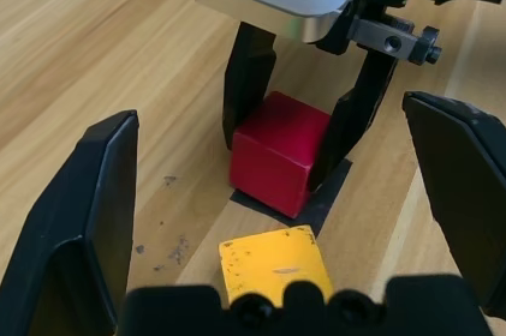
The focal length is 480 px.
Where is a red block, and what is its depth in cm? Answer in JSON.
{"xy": [277, 151], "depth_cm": 22.1}
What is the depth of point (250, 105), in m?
0.234
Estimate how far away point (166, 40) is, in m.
0.345
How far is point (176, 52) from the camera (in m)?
0.336
